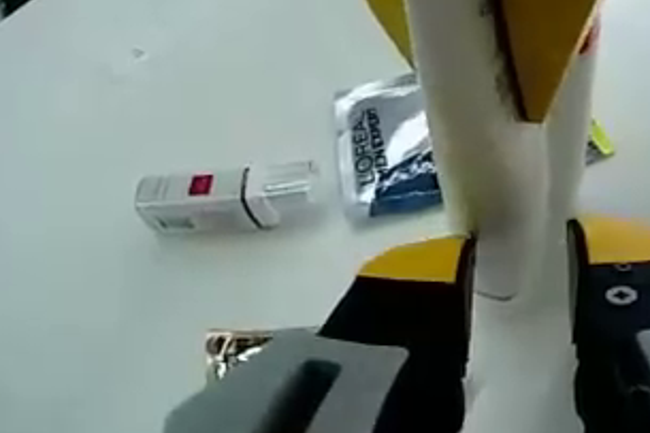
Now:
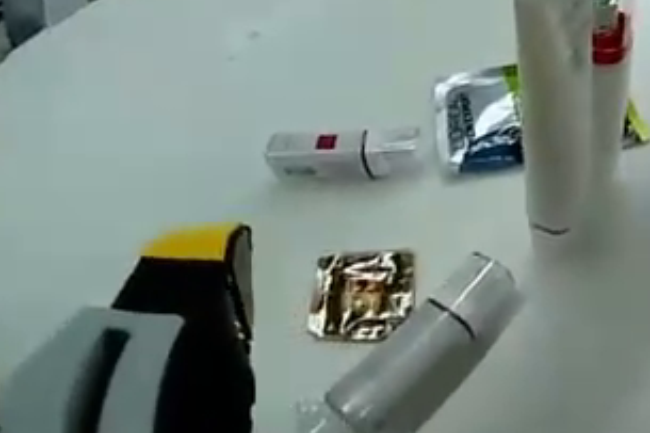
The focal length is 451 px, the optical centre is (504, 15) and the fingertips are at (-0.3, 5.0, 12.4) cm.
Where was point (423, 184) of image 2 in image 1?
[326, 233]
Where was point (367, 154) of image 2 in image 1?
[249, 200]
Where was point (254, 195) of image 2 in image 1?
[131, 255]
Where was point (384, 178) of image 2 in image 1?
[276, 228]
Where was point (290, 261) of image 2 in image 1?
[172, 346]
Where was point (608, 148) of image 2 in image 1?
[569, 167]
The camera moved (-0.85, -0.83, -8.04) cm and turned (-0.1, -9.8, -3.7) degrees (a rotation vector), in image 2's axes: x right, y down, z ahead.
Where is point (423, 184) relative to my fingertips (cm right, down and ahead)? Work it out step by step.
Match in image 1: (326, 233)
Lens distortion: too large to triangulate
Depth by eye ~ 30.3 cm
Right of the camera ~ -5.9 cm
Down from the camera ~ 12.1 cm
Offset = (right, down, depth) - fingertips = (-5.9, 12.1, 30.3) - (-0.3, 5.0, 12.4) = (-5.6, 7.1, 17.9) cm
Is that point where the fingertips would close? no
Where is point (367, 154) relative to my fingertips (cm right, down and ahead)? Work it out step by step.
Match in image 1: (249, 200)
Lens distortion: too large to triangulate
Depth by eye ~ 29.6 cm
Right of the camera ~ -9.6 cm
Down from the camera ~ 9.8 cm
Offset = (right, down, depth) - fingertips = (-9.6, 9.8, 29.6) - (-0.3, 5.0, 12.4) = (-9.3, 4.8, 17.2) cm
Is that point where the fingertips would close? no
